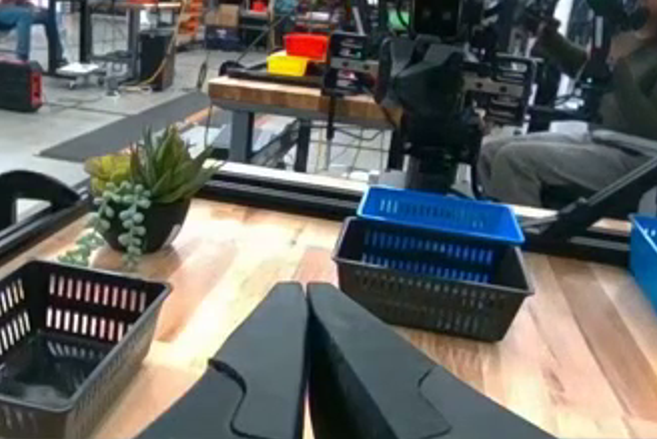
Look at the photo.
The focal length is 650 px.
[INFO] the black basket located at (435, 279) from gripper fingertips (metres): 0.405
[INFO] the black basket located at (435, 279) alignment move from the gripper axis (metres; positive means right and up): [0.126, -0.168]
